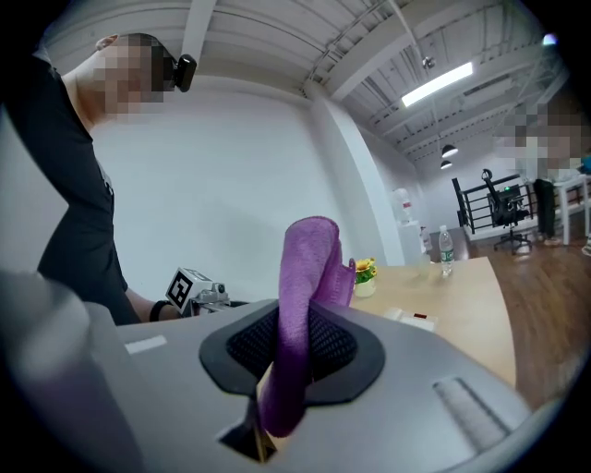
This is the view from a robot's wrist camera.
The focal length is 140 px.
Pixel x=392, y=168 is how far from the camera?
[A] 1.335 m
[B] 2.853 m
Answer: B
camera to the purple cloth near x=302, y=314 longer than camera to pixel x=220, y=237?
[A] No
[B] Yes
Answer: A
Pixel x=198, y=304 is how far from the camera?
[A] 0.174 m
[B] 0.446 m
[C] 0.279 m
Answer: A
